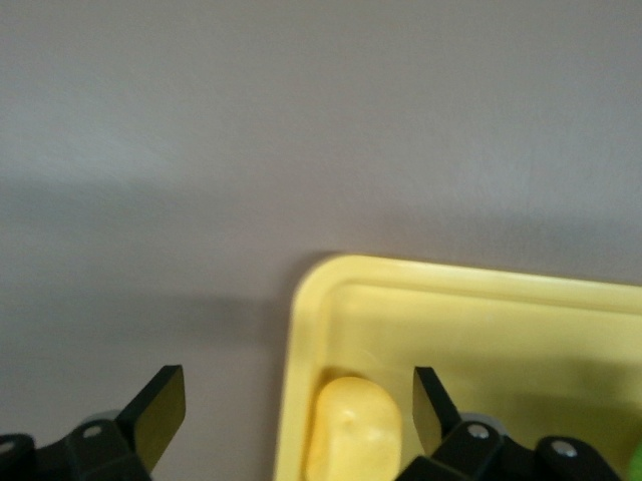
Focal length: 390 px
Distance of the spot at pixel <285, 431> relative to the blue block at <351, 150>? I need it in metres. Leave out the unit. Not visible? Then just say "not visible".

not visible

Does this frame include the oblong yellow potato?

Yes.

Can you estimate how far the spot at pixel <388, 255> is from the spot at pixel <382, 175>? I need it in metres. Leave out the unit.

0.052

